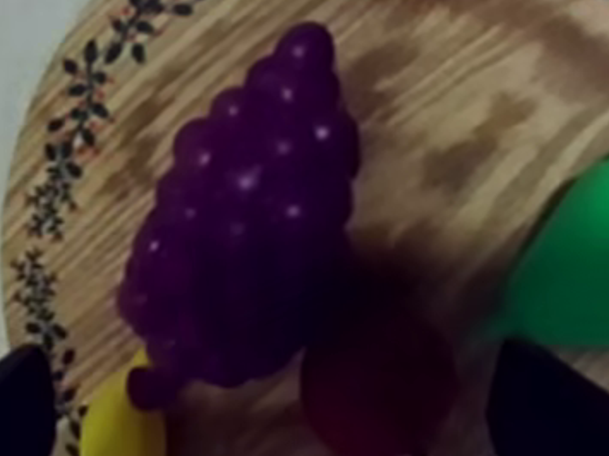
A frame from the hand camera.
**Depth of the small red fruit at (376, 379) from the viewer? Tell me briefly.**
Close to 0.195m.

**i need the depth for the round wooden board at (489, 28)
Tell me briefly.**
I'd say 0.221m.

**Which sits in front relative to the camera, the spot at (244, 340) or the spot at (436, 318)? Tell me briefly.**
The spot at (244, 340) sits closer.

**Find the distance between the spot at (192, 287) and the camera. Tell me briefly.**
Roughly 0.195m from the viewpoint.

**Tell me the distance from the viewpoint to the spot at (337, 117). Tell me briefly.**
The camera is 0.203m from the spot at (337, 117).

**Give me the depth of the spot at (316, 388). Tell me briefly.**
Somewhere near 0.200m.

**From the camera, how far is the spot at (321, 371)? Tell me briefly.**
Its depth is about 0.200m.

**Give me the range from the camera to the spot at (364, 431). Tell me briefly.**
About 0.196m.

